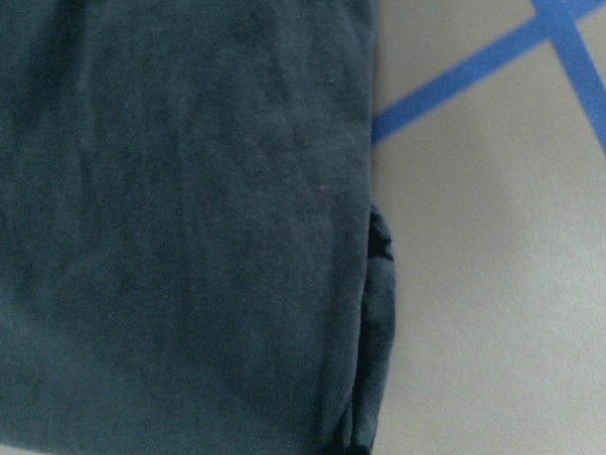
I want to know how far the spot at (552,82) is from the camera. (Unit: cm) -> 16.9
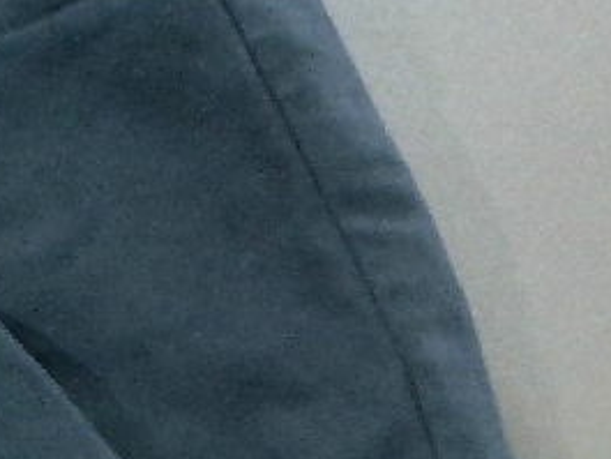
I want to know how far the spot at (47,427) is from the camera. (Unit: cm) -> 17.1
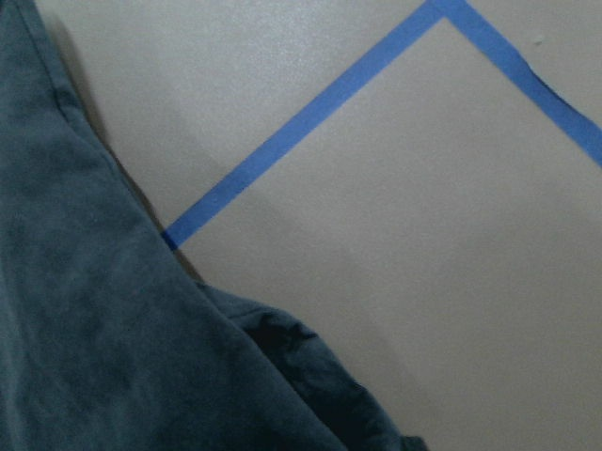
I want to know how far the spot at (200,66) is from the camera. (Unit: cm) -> 19.2
